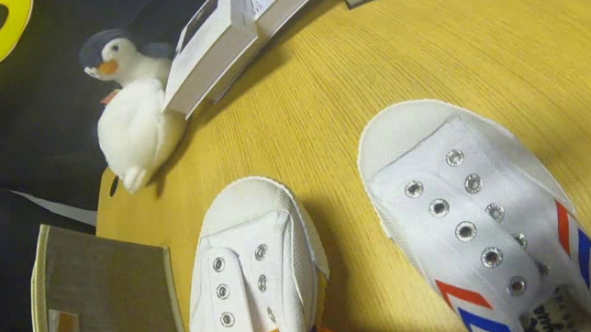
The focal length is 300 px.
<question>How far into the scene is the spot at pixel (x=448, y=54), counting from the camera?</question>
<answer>about 20.7 centimetres</answer>
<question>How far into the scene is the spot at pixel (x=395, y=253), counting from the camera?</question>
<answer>about 17.8 centimetres</answer>
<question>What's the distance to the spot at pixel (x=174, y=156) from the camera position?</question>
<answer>about 44.1 centimetres</answer>
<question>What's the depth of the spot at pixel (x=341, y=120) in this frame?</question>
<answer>about 25.1 centimetres</answer>
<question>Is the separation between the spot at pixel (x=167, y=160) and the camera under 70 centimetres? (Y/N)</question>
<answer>Y</answer>
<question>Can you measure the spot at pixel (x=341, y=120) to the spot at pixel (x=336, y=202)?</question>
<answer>about 8.1 centimetres</answer>
